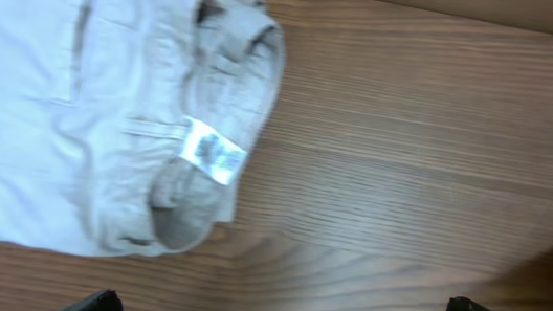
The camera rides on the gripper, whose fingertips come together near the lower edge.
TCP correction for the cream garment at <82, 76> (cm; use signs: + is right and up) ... (-16.0, +3.5)
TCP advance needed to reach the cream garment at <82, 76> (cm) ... 20.7
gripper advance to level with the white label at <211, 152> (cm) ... 20.6
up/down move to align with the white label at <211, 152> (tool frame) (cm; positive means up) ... -2.8
